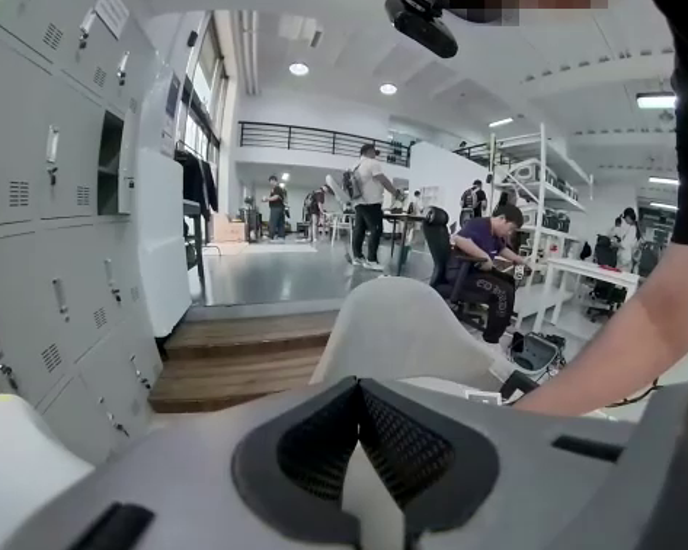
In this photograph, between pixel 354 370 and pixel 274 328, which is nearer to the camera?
pixel 354 370

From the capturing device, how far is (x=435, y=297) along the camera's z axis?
52.8 centimetres

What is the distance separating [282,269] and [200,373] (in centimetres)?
164.2

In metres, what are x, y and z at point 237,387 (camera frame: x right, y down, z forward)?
(-0.535, 0.566, 0.976)

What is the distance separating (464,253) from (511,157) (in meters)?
1.594

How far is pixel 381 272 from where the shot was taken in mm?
2572

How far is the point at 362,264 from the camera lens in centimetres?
273.1

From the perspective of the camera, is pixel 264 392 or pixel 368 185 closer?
pixel 264 392

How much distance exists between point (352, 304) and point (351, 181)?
2281 mm

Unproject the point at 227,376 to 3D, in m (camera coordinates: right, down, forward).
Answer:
(-0.627, 0.543, 1.046)

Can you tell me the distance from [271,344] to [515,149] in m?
2.837

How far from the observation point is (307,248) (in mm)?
4185

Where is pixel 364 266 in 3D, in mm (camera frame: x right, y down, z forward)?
(257, -102, 2753)

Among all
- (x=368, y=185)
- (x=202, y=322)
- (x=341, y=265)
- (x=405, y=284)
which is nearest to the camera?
(x=405, y=284)

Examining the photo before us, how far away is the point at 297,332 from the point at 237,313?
0.497 metres

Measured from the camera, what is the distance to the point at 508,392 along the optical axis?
397 mm

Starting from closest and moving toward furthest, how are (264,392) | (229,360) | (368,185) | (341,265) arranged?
1. (264,392)
2. (229,360)
3. (368,185)
4. (341,265)

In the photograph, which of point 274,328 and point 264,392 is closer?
point 264,392

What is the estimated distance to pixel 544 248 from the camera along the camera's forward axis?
1987mm

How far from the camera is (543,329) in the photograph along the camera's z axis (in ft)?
5.660

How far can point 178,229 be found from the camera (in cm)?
124.8

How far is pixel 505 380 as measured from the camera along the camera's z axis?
1.336 ft

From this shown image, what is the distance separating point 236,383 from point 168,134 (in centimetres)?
237.3
